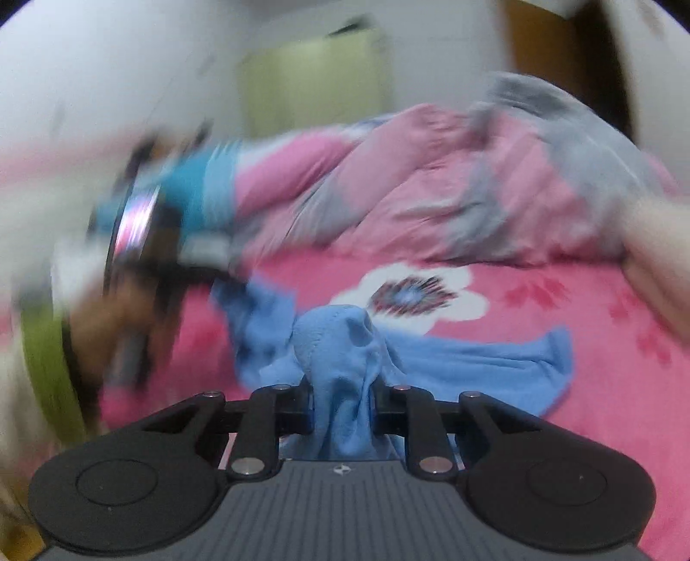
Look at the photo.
Which object lies further away from the lens, the point at column 127, row 297 or the point at column 276, row 185?

Of the pair the point at column 127, row 297 and the point at column 276, row 185, the one farther out is the point at column 276, row 185.

The point at column 101, row 293 or the point at column 463, row 173, which one's closer?

Between the point at column 463, row 173 and the point at column 101, row 293, the one closer to the camera is the point at column 101, row 293.

What distance separates the point at column 143, row 164 from the camera in millimetres?

From the lens, the point at column 143, row 164 is about 1132 millimetres away.

What is the distance between the camera and the point at column 150, row 52 in millimetres?

The estimated depth of the point at column 150, row 52 from the camera is 1184 millimetres.

From where this photo was taken, how far away is the point at column 560, row 519 in millimetres?

The picture puts the point at column 560, row 519 at a depth of 36 millimetres.

what is distance between the point at column 150, row 52 and the point at column 463, row 173
I need it in millimetres.

The actual distance between the point at column 150, row 52 and the point at column 463, row 173 is close to 1853 millimetres.

